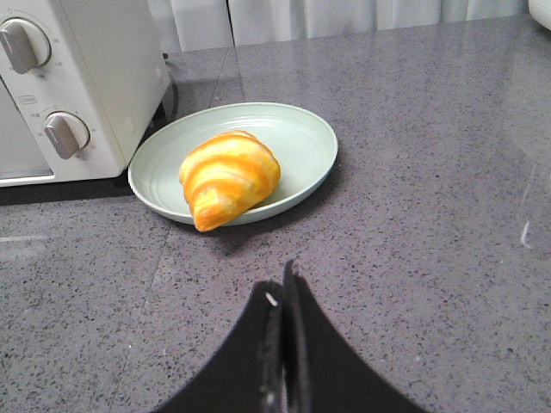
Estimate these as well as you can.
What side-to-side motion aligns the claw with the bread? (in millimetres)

left: 36 mm

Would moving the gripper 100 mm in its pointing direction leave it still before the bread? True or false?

true

